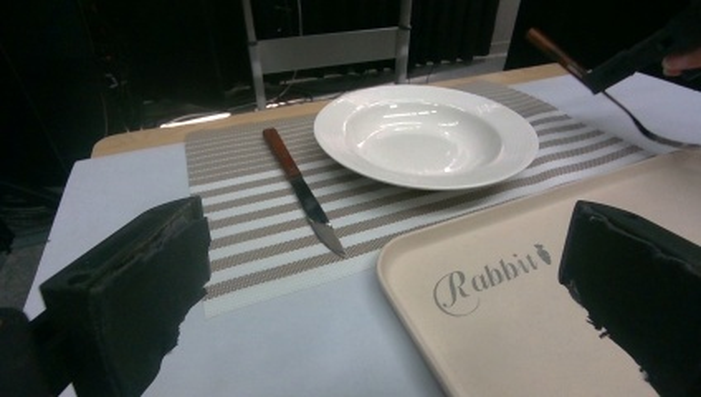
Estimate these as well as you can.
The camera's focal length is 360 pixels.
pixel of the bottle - Not visible.
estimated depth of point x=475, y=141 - 37.4 cm.
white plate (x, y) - x=425, y=131
